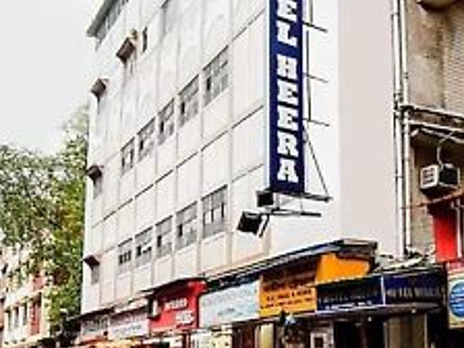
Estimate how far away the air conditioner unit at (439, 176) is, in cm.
812.5
